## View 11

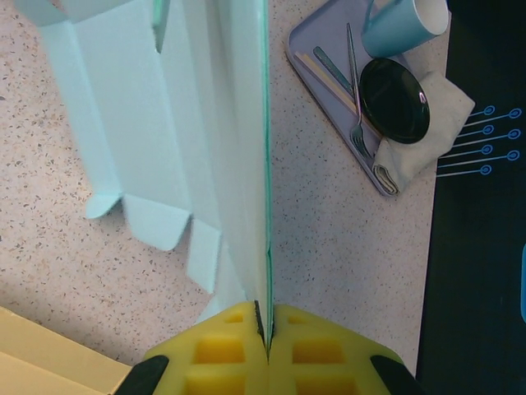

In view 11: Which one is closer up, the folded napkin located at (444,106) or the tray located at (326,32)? tray
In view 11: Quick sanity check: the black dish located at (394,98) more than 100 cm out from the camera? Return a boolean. false
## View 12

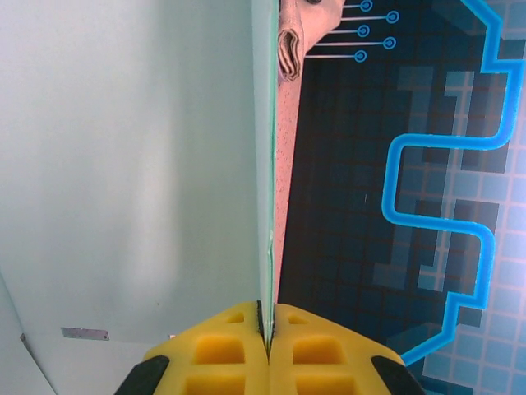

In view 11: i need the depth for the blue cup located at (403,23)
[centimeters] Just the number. 45.2
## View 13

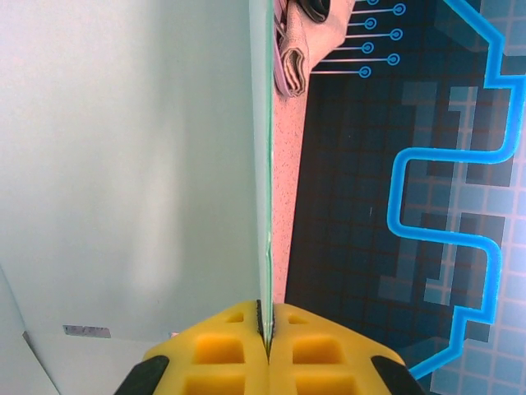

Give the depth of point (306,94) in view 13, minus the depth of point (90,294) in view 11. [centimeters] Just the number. 20.4
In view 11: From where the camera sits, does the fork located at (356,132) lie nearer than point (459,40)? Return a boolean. true
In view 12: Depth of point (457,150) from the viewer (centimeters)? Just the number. 44.4
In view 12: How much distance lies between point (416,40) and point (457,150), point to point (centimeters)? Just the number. 16.8
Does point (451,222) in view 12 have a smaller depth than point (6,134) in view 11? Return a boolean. false
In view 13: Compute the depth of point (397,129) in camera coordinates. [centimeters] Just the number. 47.5
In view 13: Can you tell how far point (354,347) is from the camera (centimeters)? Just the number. 6.5
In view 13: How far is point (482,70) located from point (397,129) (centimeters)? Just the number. 13.2
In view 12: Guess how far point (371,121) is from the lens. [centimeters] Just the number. 47.7
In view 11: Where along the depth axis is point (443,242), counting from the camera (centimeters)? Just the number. 56.7
